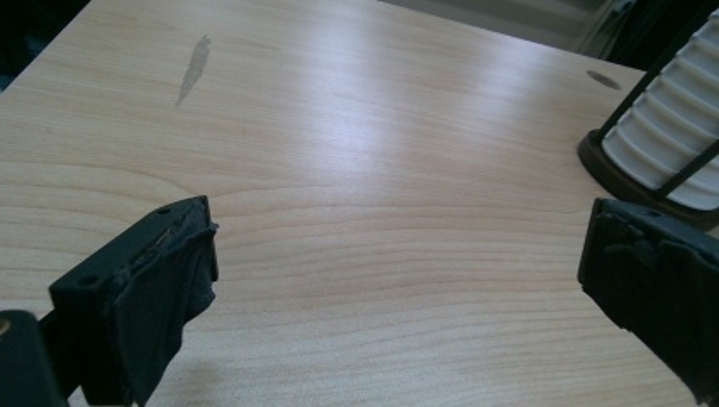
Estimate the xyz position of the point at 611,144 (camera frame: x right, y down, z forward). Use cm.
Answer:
(18.8, -4.3, 27.0)

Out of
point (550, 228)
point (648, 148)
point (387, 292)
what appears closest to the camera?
point (387, 292)

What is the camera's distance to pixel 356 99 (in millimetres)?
254

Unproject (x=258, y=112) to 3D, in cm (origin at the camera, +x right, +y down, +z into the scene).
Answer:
(-5.7, -5.1, 21.0)

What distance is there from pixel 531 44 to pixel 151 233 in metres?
0.570

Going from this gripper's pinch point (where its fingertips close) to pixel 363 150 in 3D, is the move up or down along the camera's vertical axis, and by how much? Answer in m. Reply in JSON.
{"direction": "up", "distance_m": 0.037}

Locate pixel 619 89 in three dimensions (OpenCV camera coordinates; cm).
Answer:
(34.3, -14.9, 47.7)

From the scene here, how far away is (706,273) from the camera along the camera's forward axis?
0.062 m

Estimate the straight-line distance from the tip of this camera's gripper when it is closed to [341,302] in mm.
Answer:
43

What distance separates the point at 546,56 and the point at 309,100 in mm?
403

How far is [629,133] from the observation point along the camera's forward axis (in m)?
0.257

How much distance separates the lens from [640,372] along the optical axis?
15.4 cm

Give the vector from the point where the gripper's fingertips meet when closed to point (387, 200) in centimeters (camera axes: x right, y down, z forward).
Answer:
(0.4, -0.8, 7.5)

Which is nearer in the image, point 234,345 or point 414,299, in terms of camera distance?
point 234,345

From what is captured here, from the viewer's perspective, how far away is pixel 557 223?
21.7 cm

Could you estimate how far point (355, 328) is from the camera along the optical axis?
0.133m

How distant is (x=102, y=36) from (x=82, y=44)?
0.016 m

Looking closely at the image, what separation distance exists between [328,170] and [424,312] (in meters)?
0.086

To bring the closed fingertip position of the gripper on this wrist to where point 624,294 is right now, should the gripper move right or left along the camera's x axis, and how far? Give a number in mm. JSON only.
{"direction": "right", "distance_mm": 45}

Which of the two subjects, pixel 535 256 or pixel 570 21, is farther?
pixel 570 21

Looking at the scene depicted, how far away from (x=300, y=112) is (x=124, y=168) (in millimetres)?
102

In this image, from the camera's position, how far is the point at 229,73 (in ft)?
0.757

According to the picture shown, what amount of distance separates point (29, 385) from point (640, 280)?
0.101 meters

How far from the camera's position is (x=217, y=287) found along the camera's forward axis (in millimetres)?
128

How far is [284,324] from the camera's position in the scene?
126 mm

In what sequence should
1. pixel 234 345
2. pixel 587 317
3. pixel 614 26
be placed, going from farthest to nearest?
1. pixel 614 26
2. pixel 587 317
3. pixel 234 345

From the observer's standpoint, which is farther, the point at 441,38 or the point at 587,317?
the point at 441,38
